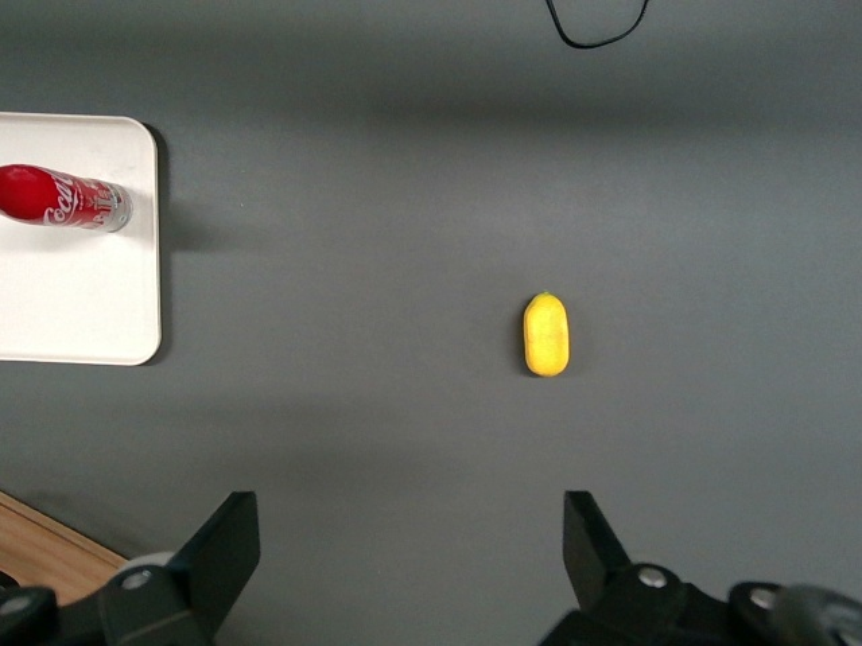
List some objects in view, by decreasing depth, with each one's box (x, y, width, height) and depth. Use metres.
white tray: [0, 113, 160, 252]; 0.575 m
brown wooden board: [0, 493, 125, 113]; 0.561 m
yellow oblong object: [524, 292, 46, 85]; 0.523 m
red soda bottle: [0, 164, 132, 67]; 0.435 m

